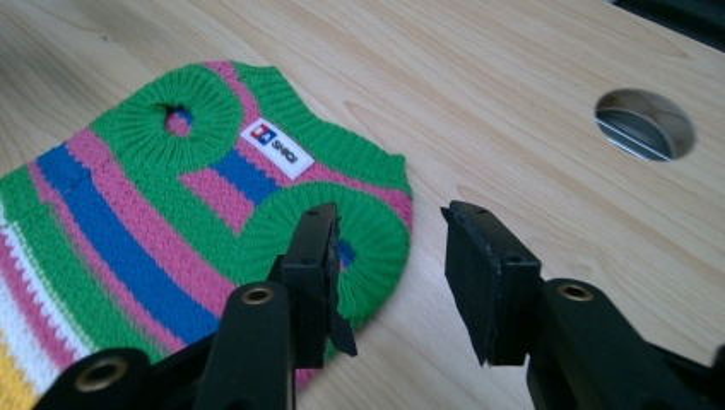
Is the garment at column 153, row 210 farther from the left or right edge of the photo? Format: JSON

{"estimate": "right"}

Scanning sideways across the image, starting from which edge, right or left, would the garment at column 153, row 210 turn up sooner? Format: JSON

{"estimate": "left"}

